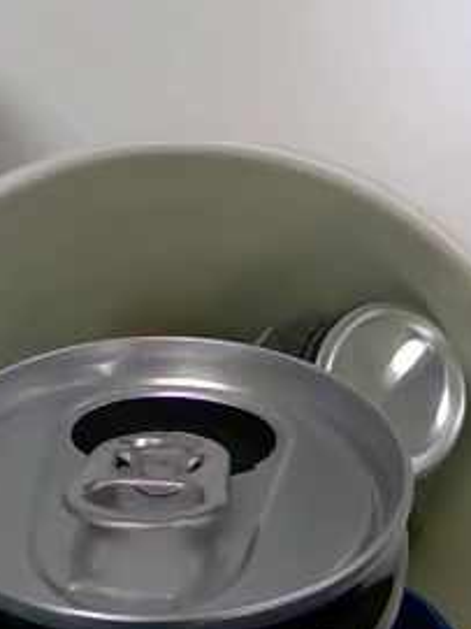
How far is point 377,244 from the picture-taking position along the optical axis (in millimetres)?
275

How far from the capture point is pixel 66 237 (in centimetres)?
29.0

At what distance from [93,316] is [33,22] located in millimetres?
281

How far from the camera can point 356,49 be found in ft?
1.806

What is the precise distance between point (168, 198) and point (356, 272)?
2.50 inches

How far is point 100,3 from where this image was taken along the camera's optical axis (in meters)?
0.554

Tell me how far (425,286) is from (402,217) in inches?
0.98

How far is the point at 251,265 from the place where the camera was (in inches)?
12.50

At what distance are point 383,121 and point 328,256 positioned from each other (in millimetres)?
262

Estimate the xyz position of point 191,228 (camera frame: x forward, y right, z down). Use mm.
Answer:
(301, -15, -28)

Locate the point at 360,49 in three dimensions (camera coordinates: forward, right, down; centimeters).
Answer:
(55.1, 7.4, -15.9)

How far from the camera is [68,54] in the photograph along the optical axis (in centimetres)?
54.0

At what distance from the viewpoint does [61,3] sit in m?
0.553

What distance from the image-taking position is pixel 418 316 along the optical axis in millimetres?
282
